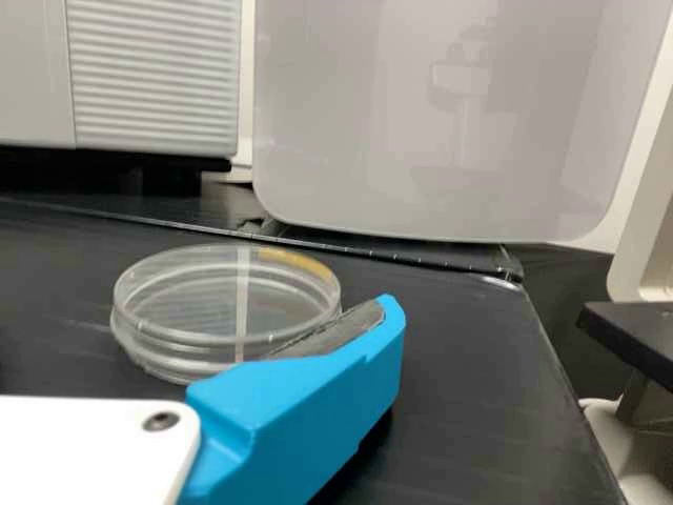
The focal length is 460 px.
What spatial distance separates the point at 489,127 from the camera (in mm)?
306

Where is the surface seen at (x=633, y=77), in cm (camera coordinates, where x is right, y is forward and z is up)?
(18.8, 29.5, 11.1)

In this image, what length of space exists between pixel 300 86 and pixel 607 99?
0.20m

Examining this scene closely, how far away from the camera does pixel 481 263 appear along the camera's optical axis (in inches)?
12.42

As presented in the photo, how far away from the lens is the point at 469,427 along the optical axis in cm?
15.6

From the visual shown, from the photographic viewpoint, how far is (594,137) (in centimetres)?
31.1

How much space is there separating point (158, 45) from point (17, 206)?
0.16 metres

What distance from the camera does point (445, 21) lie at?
0.915 feet

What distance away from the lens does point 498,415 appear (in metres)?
0.17

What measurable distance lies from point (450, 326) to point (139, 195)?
1.004 feet

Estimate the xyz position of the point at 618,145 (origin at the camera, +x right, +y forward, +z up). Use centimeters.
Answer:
(19.0, 31.4, 7.2)

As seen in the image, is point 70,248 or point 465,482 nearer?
point 465,482

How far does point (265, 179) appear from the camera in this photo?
0.32 meters

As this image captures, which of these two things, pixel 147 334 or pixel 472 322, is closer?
pixel 147 334

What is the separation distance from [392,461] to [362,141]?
21.8 cm

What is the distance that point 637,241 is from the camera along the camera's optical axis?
0.866 feet

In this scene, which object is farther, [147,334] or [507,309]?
[507,309]

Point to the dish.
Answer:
(226, 305)
